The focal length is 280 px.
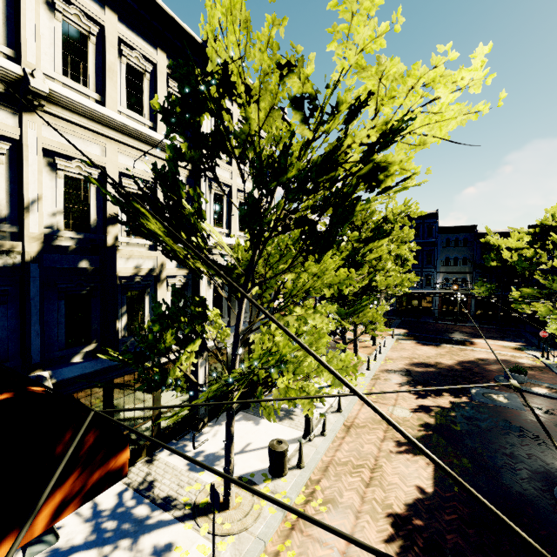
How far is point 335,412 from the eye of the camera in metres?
12.1

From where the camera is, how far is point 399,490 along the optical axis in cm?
812

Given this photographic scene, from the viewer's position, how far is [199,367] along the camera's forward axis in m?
10.5

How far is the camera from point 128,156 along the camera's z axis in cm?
823

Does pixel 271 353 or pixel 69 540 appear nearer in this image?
pixel 271 353

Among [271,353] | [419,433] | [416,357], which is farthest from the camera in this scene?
[416,357]

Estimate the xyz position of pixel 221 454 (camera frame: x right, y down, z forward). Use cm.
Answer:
(-191, 590, 932)

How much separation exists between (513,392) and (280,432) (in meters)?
13.1

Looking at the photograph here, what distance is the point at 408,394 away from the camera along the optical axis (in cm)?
1438

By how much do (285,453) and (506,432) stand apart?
9343 millimetres

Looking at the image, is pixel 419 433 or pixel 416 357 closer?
pixel 419 433

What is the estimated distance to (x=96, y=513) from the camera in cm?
705

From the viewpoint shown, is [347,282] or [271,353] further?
[347,282]

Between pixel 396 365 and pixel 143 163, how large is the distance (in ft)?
60.6

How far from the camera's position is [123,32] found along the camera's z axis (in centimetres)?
793

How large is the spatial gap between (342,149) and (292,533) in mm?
8915

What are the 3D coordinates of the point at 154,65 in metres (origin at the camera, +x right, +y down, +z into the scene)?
(-4.00, -6.86, 8.98)

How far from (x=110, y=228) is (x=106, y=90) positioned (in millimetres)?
3739

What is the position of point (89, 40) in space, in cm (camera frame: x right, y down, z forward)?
(-497, -625, 732)

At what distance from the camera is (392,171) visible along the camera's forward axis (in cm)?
611

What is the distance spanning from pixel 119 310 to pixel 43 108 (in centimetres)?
524

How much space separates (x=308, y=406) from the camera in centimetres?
621

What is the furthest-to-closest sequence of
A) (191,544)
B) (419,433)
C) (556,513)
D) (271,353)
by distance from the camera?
(419,433)
(556,513)
(191,544)
(271,353)
